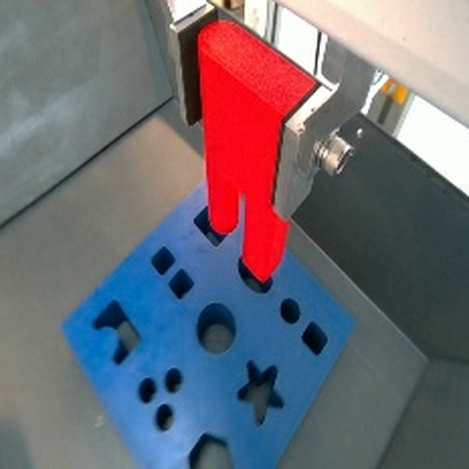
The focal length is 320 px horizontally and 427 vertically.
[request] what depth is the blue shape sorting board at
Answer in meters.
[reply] Somewhere near 0.329 metres.
